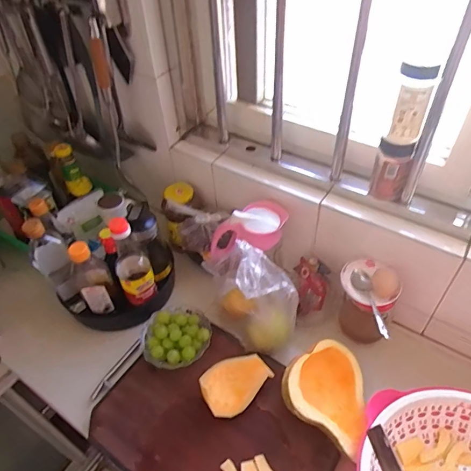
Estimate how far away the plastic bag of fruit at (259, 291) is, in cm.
72.8
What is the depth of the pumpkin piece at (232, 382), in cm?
70.1
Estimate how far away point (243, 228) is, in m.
0.75
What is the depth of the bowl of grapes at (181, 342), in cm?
75.6
